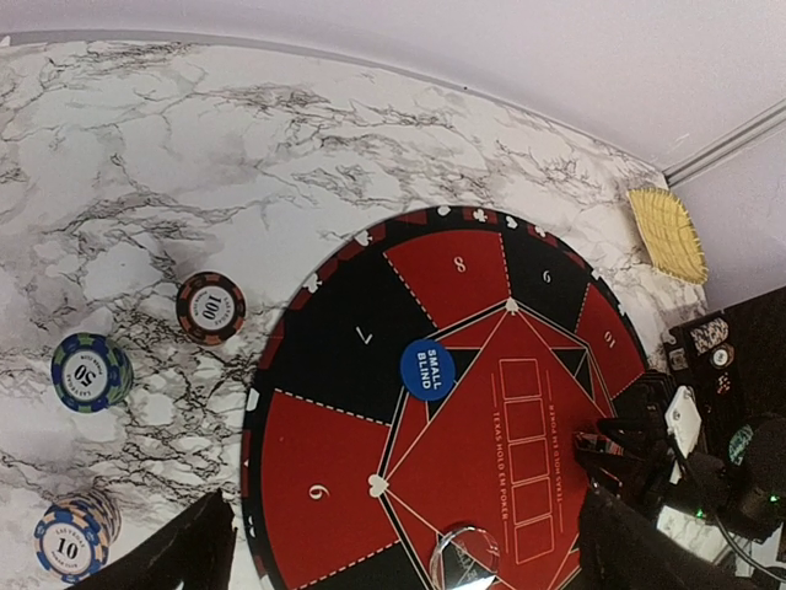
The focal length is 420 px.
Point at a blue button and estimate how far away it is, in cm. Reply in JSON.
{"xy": [426, 365], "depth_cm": 31.9}
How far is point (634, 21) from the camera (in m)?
0.367
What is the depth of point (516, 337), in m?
0.373
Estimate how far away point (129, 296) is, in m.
0.241
